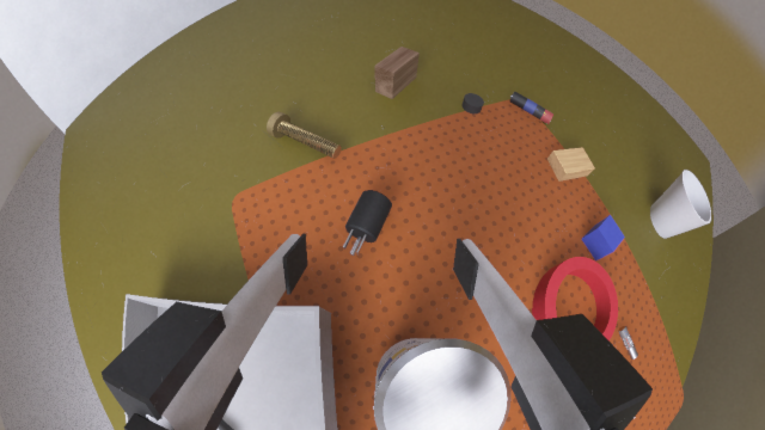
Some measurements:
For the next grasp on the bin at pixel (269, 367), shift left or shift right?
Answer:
Left
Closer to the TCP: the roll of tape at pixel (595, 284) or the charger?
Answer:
The charger
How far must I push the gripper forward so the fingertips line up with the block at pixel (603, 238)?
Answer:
8.0 centimeters
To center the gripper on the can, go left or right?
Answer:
Right
